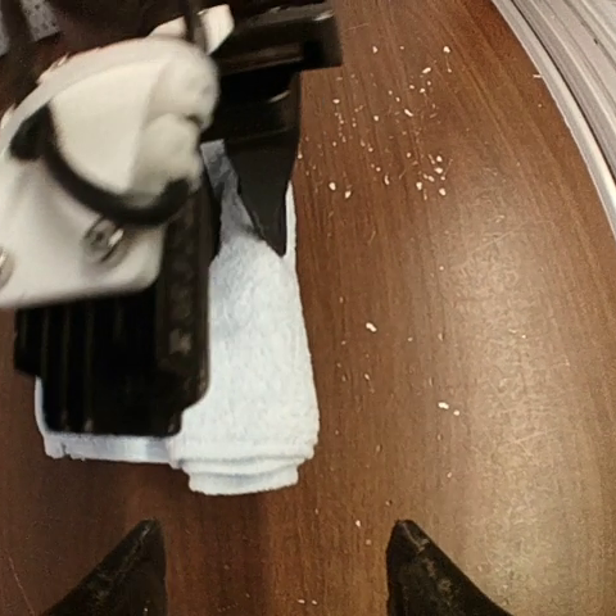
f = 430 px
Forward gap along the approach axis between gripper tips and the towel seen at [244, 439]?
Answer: about 4.6 centimeters
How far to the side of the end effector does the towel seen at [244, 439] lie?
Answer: 1.0 centimeters left
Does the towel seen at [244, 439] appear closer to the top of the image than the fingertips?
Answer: yes
